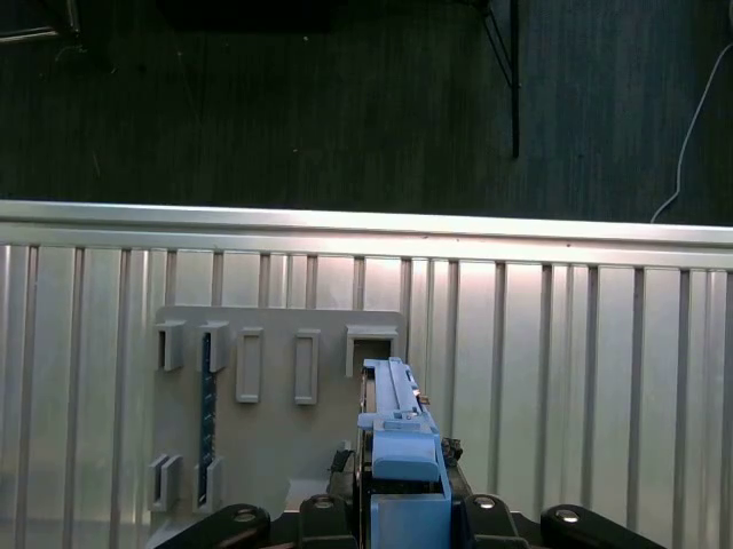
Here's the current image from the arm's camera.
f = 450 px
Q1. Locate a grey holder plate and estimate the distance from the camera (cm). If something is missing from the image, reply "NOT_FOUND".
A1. <276, 459>, 37.0 cm

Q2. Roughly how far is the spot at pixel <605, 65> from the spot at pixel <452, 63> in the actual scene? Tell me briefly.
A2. Somewhere around 42.0 cm.

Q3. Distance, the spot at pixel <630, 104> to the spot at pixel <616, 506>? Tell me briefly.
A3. Somewhere around 118.8 cm.

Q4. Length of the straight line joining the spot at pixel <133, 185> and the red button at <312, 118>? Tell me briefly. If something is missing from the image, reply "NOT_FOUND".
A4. NOT_FOUND

